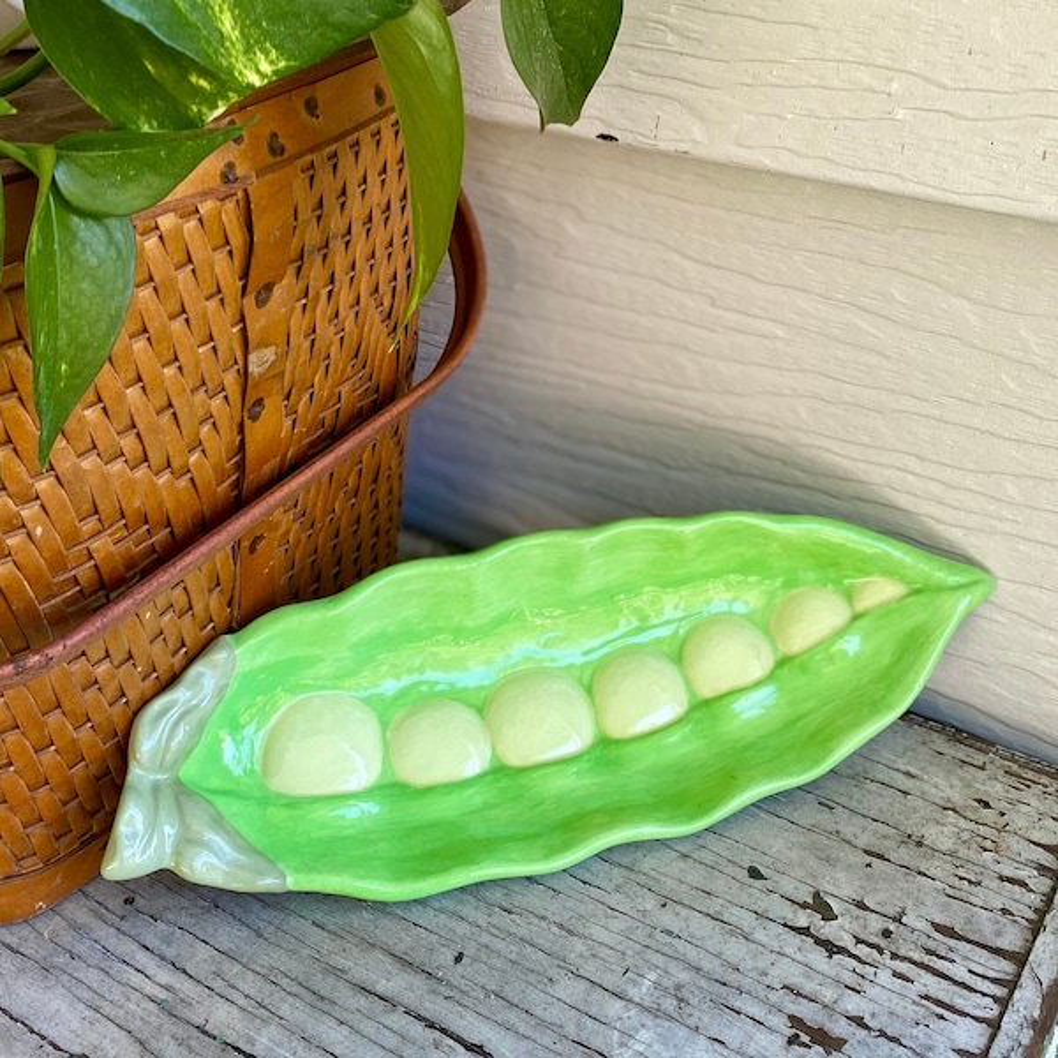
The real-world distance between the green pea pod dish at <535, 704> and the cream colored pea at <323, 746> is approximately 0.089 metres.
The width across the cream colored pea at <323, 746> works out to 0.039 metres.
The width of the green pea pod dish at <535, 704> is 0.129 metres.
